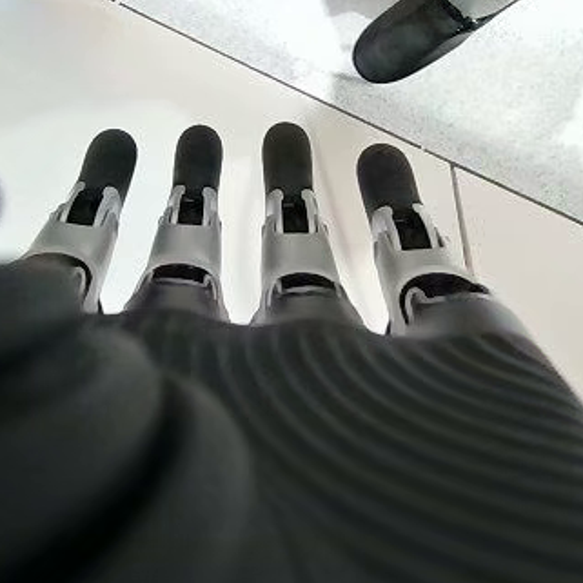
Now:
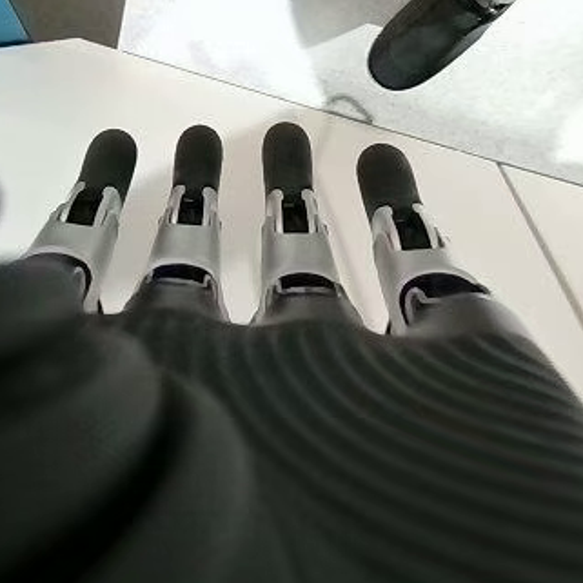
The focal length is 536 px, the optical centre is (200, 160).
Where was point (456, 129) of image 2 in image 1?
[424, 128]
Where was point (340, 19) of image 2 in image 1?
[334, 4]
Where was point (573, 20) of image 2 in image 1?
[548, 41]
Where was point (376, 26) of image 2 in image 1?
[366, 18]
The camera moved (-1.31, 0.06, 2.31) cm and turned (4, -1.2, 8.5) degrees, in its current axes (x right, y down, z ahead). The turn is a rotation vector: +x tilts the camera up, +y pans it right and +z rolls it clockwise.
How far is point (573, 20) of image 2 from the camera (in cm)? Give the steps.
Same point in image 1: (548, 41)
Lens distortion: small
Without the rotation = (548, 41) rotated by (-4, 1.2, -8.5) degrees = (540, 28)
Parallax in x = 540 - 573 = -33 px
Pixels from centre = 540 - 200 = 340 px
Depth = (focal length * move right - pixels from centre * move ahead) / parallax = (536 * (-1.31) - 340 * 2.31) / (-33) = (-702.16 - 785.4) / (-33) = -1487.56 / (-33) = 45.1 cm
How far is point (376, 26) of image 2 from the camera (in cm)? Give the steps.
Same point in image 1: (366, 18)
Lens distortion: small
Without the rotation = (366, 18) rotated by (-4, 1.2, -8.5) degrees = (355, 33)
Parallax in x = 355 - 376 = -21 px
Pixels from centre = 355 - 200 = 155 px
Depth = (focal length * move right - pixels from centre * move ahead) / parallax = (536 * (-1.31) - 155 * 2.31) / (-21) = (-702.16 - 358.05) / (-21) = -1060.21 / (-21) = 50.5 cm
